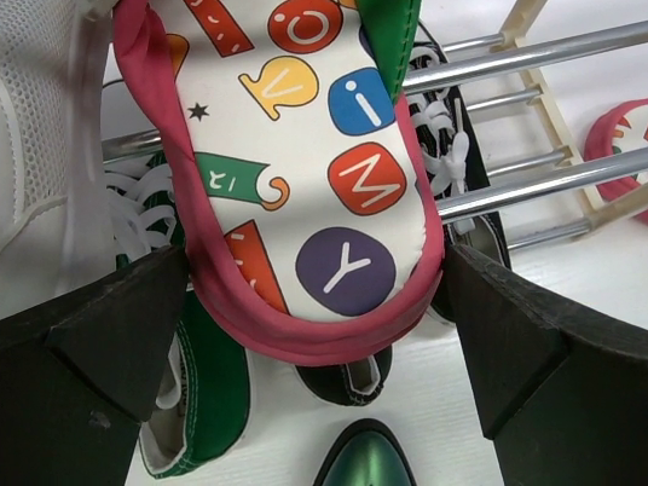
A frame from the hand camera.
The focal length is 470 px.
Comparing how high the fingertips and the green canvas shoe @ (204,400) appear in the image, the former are higher.
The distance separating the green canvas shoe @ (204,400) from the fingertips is 14.8 cm.
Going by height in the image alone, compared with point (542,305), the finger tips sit higher.
